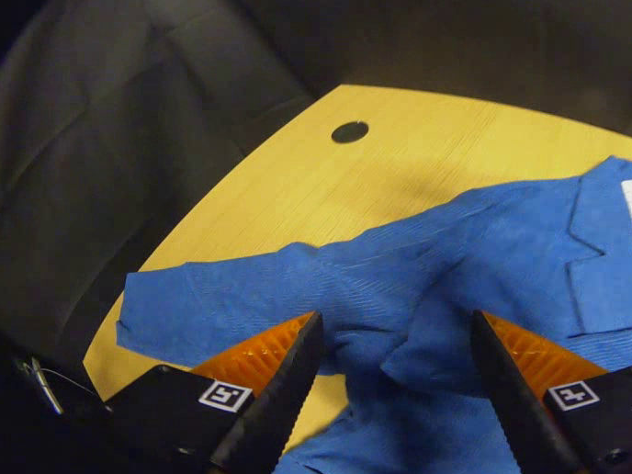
> What's the distance between pixel (344, 274) and pixel (559, 398)? Answer in centimeters. Don't use digits.
Twenty-one centimetres
> What's the distance between pixel (486, 58) and pixel (414, 421)? Answer in centimeters. Don't use digits.
Forty-five centimetres
> What's the distance between pixel (199, 186) and pixel (537, 254)? Answer in centimeters. Don't use digits.
Seventy-two centimetres
